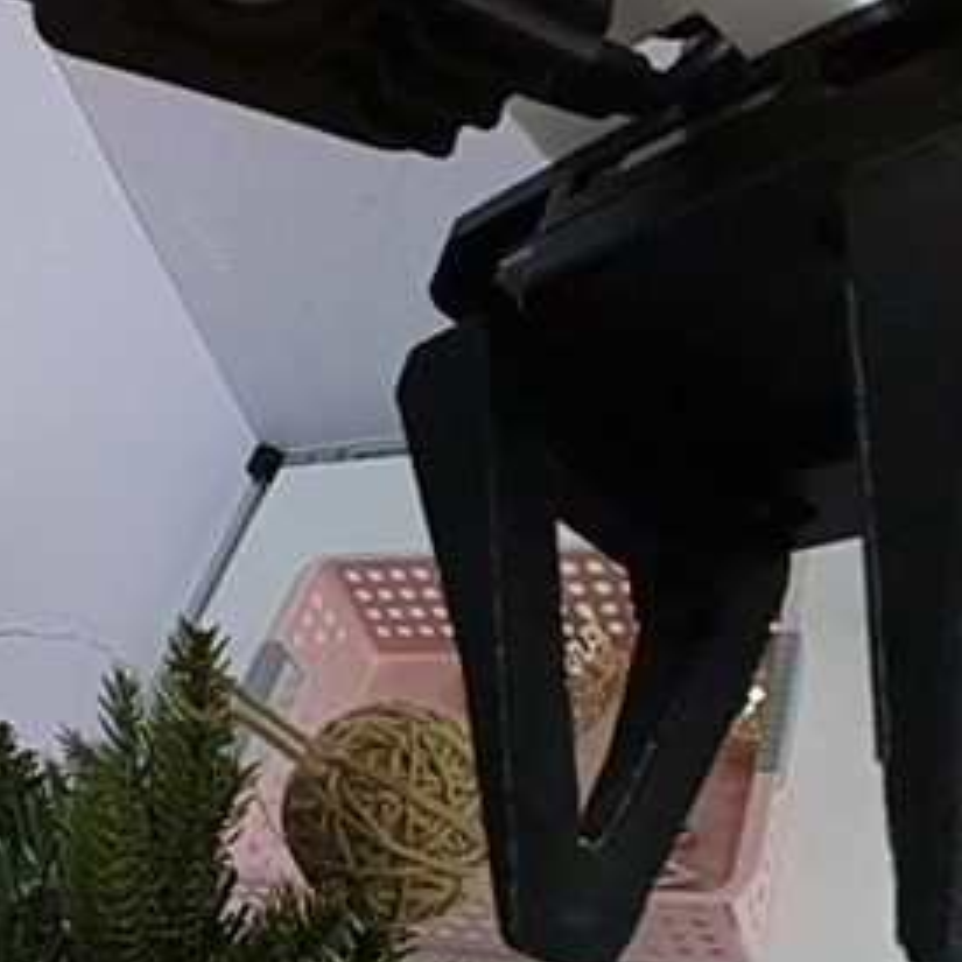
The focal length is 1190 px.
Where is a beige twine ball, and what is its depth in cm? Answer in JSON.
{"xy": [383, 799], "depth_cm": 26.4}
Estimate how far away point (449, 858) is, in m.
0.268
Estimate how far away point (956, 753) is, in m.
0.099
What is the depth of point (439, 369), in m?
0.150
